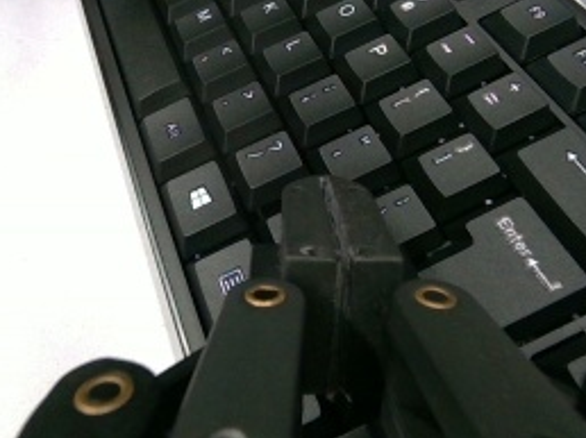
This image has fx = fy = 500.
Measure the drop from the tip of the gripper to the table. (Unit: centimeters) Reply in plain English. The drop is 2.1 cm.
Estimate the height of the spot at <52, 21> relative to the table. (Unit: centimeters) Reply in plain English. It's 0.0 cm up.
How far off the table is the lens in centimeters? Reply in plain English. The camera is at 12.2 cm.
